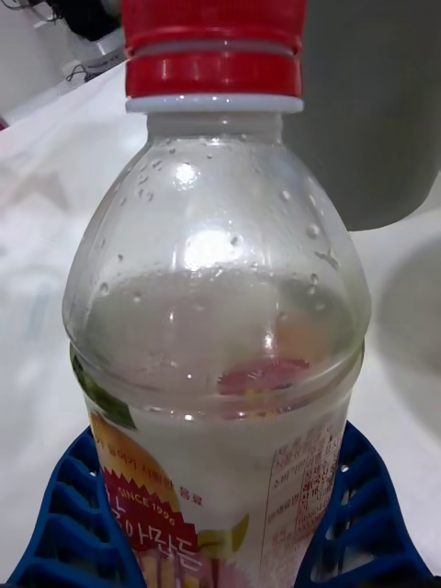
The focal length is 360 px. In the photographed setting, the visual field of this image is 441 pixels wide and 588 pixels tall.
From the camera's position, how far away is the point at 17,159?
2.116 ft

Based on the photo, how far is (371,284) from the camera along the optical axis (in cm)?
33.4

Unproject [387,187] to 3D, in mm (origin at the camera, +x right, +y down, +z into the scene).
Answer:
(152, -97, 319)

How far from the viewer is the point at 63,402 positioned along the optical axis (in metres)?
0.355

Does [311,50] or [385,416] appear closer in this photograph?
[311,50]

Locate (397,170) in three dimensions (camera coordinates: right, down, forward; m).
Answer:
(0.153, -0.107, 0.303)

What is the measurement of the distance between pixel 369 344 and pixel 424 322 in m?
0.049

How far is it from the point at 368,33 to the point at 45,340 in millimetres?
399

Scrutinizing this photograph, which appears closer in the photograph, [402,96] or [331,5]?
[331,5]

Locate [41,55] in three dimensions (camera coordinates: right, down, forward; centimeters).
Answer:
(-122.8, -169.6, 250.4)

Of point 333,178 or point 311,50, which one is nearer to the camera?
point 311,50

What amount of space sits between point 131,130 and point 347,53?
454mm

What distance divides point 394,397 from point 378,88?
0.729 ft

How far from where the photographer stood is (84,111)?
2.214 feet

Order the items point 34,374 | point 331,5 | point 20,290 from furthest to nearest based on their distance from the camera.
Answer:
point 20,290 > point 34,374 > point 331,5

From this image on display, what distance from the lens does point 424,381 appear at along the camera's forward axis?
0.914 ft

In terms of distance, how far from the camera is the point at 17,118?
253.7 centimetres

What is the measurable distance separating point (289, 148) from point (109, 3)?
2.039 meters

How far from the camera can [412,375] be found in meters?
0.283

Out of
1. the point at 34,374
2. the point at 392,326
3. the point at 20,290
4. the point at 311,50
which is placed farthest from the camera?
the point at 20,290

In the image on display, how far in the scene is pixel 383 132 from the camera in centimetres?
26.8

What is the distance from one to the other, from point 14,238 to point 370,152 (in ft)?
1.579

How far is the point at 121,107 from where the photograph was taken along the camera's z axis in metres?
0.646
